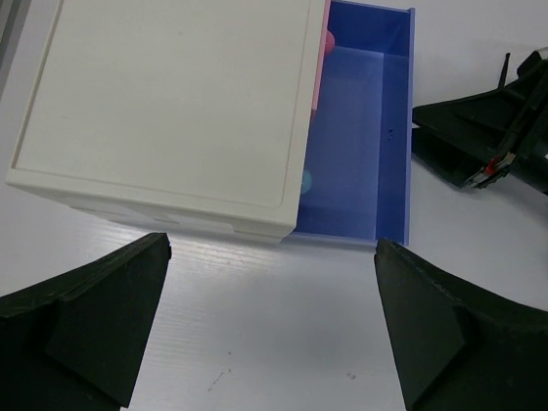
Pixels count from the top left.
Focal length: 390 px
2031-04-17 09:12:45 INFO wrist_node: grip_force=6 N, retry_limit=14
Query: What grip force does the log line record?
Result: 6 N
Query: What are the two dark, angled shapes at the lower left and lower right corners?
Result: The gripper's fingers
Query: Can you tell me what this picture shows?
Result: A gripper's two dark fingers reach over a pale surface toward a white-topped box with an open blue drawer, with a black device off to the right.
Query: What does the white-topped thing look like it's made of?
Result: Plastic, by the look of it
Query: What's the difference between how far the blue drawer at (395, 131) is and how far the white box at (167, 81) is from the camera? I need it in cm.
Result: Something like 12.8 cm.
